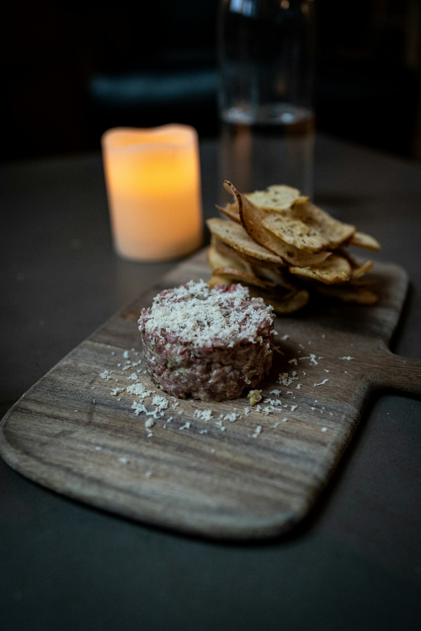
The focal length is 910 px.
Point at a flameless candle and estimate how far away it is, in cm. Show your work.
Position in the image: (153, 191)
Edge pixels: (147, 129), (160, 259)
Span in the image = √((160 − 147)² + (259 − 129)²) = 131 px
Actual span ≈ 10.1 cm
Distance = focal length × actual span ÷ span in the image = 910 × 10.1 ÷ 131 = 70.2 cm
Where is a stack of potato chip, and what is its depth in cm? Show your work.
Position in the image: (287, 249)
Edge pixels: (206, 223), (370, 283)
Span in the image = √((370 − 206)² + (283 − 223)²) = 175 px
Actual span ≈ 11.6 cm
Distance = focal length × actual span ÷ span in the image = 910 × 11.6 ÷ 175 = 60.3 cm
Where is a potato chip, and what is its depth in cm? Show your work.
Position in the image: (268, 237)
Edge pixels: (224, 184), (307, 265)
Span in the image = √((307 − 224)² + (265 − 184)²) = 116 px
Actual span ≈ 7.5 cm
Distance = focal length × actual span ÷ span in the image = 910 × 7.5 ÷ 116 = 58.8 cm
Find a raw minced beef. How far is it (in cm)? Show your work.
Position in the image: (208, 340)
Edge pixels: (142, 339), (272, 343)
Span in the image = √((272 − 142)² + (343 − 339)²) = 130 px
Actual span ≈ 7.4 cm
Distance = focal length × actual span ÷ span in the image = 910 × 7.4 ÷ 130 = 51.8 cm
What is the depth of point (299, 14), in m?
0.79
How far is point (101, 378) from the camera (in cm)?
54.5
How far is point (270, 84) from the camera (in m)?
0.83
